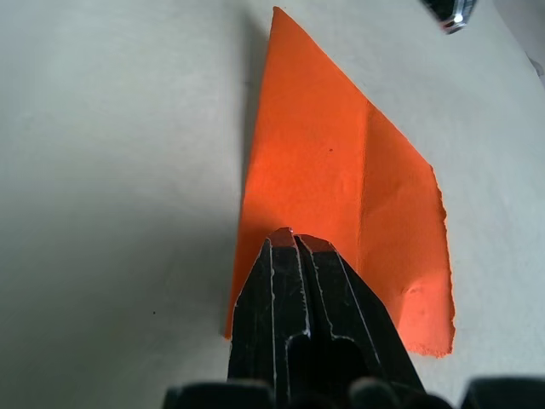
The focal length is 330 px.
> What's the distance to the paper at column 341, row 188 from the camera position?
128 millimeters
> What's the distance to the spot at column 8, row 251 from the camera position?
73 millimeters
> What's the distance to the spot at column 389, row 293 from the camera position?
117 millimeters
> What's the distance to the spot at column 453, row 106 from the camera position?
209 millimeters
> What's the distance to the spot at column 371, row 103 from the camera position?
165 millimeters
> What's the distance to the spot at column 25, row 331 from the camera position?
69 millimeters
